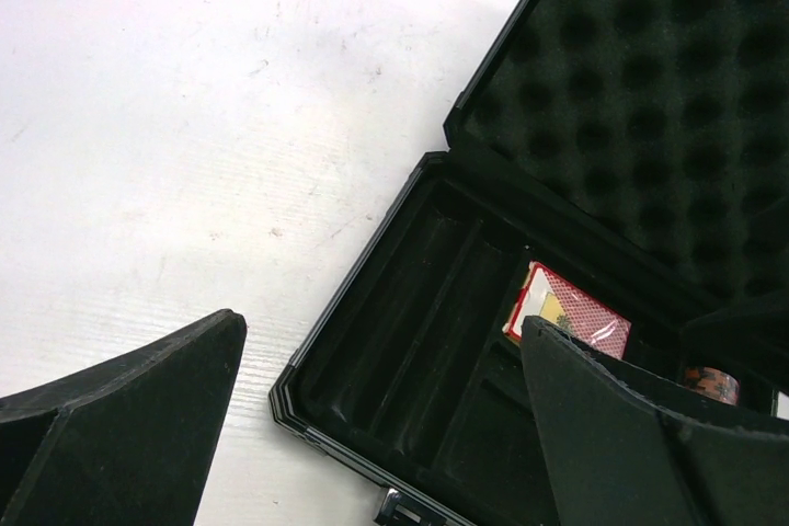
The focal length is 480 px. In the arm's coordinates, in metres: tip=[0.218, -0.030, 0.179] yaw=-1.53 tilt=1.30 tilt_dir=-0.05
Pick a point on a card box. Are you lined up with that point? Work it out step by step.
Card box: at (570, 318)
Spot straight below the gripper: (315, 388)
Error right in the image ≈ 0.183 m
Error up in the image ≈ 0.061 m
Image right, in the arm's axes = (cos(yaw), sin(yaw)) = (cos(-1.53), sin(-1.53)) = (0.041, -0.999)
Image up, in the arm's axes = (-sin(yaw), cos(yaw)) = (0.999, 0.041)
Move = error right × image right + error up × image up = 0.183 × (0.041, -0.999) + 0.061 × (0.999, 0.041) = (0.068, -0.180) m
Target = tip + move = (0.218, -0.030) + (0.068, -0.180) = (0.286, -0.210) m
Length of the move = √(0.068² + (-0.180)²) = 0.192 m
Lined up (within 0.02 m)? 0.192 ≥ 0.02, so no
